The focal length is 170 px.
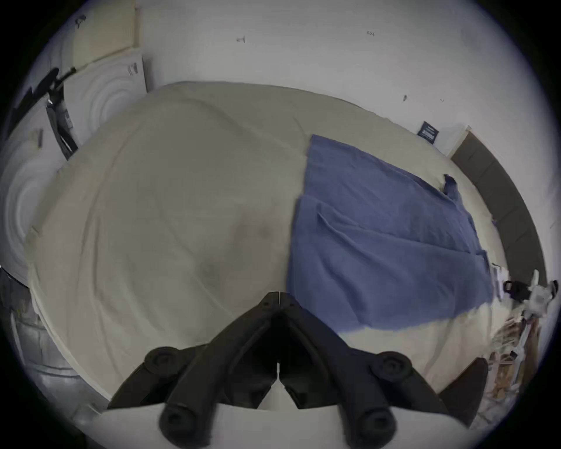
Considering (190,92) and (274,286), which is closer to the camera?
(274,286)

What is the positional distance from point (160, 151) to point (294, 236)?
291mm

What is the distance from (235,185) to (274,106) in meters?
0.371

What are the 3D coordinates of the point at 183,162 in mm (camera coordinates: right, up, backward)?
(-159, 103, -230)

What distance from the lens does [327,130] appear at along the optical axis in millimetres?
372

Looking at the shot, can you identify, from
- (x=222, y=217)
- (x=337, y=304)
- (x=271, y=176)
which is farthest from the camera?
(x=271, y=176)

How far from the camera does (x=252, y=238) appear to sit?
0.597 ft

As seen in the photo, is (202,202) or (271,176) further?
(271,176)

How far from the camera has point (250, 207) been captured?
20.3cm

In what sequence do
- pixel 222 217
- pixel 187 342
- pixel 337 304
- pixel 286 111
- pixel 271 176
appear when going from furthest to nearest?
pixel 286 111
pixel 271 176
pixel 222 217
pixel 337 304
pixel 187 342

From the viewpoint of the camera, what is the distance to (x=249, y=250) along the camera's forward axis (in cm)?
17.5

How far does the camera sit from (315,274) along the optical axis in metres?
0.173

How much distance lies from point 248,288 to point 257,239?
5.6cm

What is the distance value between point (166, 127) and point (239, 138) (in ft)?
0.696

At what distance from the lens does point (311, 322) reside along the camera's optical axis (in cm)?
7.4

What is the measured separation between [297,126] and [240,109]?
0.174 meters

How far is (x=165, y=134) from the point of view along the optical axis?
27.4 cm

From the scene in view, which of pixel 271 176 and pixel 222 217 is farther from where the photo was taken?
pixel 271 176

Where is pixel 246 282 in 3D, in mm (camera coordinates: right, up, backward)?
(-34, -57, -156)

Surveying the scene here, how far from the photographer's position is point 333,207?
22.1 cm

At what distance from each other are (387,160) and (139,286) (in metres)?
0.539

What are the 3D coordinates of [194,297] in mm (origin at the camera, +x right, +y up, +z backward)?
(-85, -71, -139)

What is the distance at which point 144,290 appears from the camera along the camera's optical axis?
0.128m
